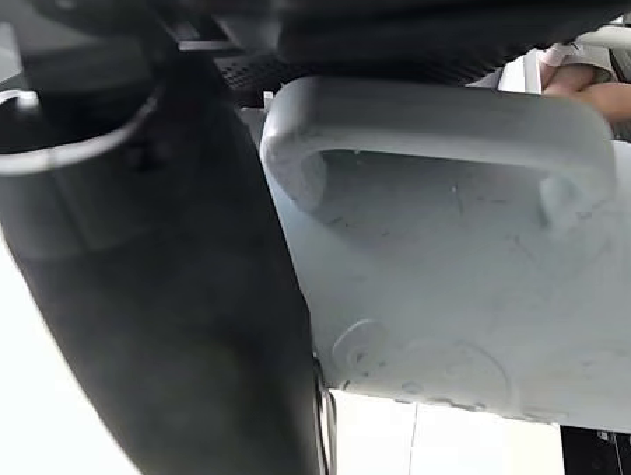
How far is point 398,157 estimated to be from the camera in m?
0.08

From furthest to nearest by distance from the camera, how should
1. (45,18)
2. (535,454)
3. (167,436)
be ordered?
(535,454) → (167,436) → (45,18)

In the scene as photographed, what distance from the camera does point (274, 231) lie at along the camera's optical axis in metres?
0.06

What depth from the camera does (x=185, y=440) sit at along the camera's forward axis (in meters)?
0.07

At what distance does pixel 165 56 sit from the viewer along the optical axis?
0.159 ft

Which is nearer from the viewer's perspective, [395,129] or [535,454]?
[395,129]

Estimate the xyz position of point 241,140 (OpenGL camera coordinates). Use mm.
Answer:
(-10, 13, -57)

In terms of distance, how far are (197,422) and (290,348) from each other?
0.02m

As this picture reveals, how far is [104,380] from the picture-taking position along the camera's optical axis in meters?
0.06

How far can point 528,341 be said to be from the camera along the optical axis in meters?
0.08

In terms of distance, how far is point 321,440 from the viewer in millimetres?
80

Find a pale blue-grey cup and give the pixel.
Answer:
[505,286]

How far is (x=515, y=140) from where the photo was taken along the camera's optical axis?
60 mm

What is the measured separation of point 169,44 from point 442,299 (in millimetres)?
62

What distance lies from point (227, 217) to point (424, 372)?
4.8 cm

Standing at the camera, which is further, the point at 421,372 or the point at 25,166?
the point at 421,372

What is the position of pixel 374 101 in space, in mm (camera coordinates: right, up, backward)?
(9, 21, -62)
